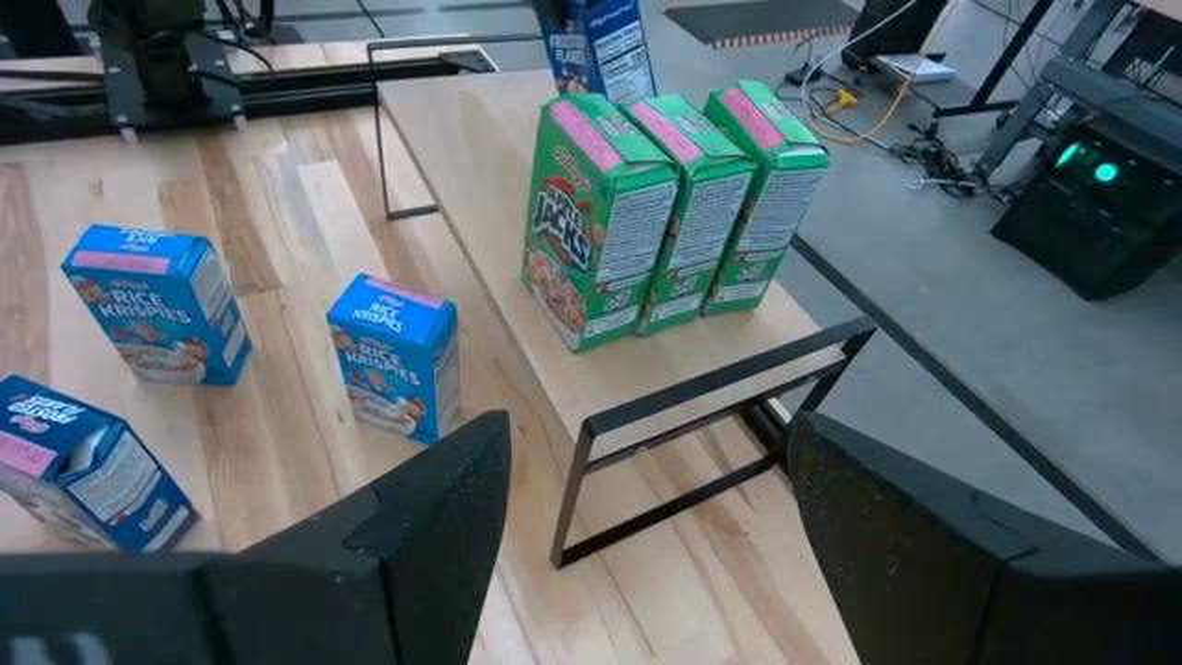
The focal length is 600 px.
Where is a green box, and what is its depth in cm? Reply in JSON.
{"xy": [715, 167], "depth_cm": 29.5}
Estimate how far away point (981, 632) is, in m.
0.060
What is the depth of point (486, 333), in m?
0.545
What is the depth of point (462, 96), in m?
0.525
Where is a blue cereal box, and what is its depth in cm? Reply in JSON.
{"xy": [144, 276], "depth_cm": 37.8}
